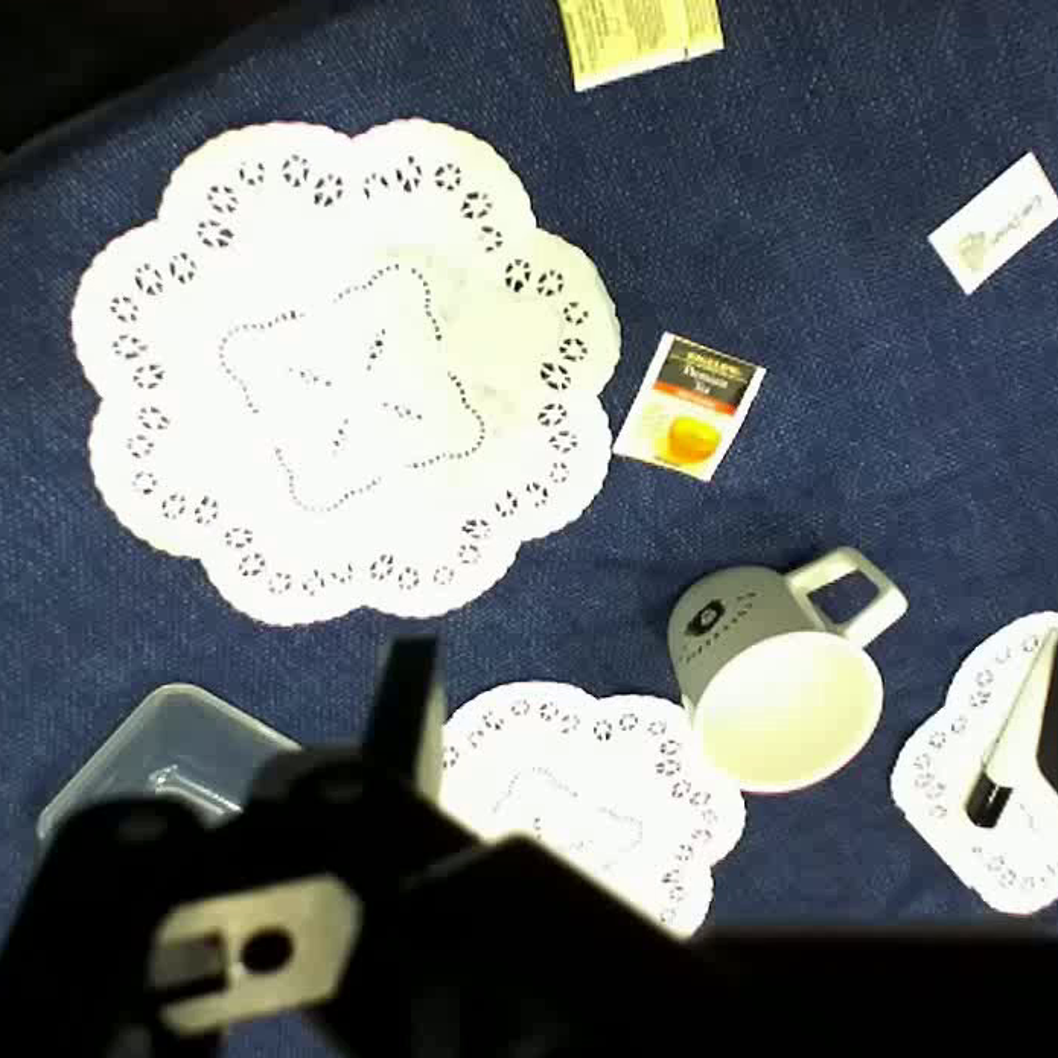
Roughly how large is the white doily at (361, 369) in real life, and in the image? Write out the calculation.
Physical size: about 24.3 cm
Edge pixels: (93, 385), (619, 354)
Apparent size = sqrt((619 - 93)^2 + (385 - 354)^2) = 527 px
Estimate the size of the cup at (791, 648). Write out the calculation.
Physical size: about 10.8 cm
Edge pixels: (778, 573), (816, 781)
Apparent size = sqrt((816 - 778)^2 + (781 - 573)^2) = 211 px
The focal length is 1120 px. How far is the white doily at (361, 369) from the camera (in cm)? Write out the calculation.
Depth = focal length * physical size / apparent size = 1120 * 24.3 / 527 = 51.6 cm
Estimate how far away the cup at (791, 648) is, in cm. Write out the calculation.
Depth = focal length * physical size / apparent size = 1120 * 10.8 / 211 = 57.3 cm
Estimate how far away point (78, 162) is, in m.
0.46
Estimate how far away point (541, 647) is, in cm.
61.0
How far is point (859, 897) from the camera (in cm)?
74.3
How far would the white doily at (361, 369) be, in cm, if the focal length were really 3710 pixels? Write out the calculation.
Depth = focal length * physical size / apparent size = 3710 * 24.3 / 527 = 171.1 cm
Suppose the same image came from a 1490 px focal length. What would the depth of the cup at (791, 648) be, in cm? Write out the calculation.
Depth = focal length * physical size / apparent size = 1490 * 10.8 / 211 = 76.3 cm
